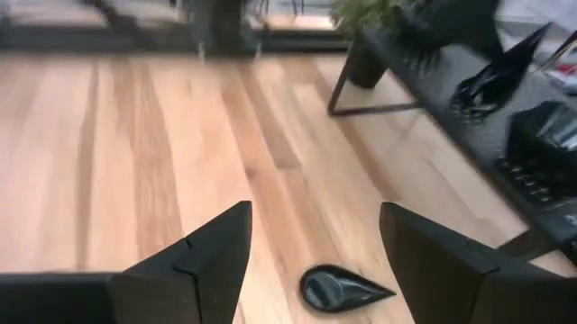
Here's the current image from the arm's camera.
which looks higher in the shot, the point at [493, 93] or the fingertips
The point at [493, 93].
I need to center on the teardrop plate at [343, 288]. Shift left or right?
Right.
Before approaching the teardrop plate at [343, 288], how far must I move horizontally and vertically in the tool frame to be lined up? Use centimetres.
Right: 4.6 centimetres, down: 17.0 centimetres.
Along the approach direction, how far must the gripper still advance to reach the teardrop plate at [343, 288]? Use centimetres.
Approx. 14.1 centimetres.
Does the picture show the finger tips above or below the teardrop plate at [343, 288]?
Above.
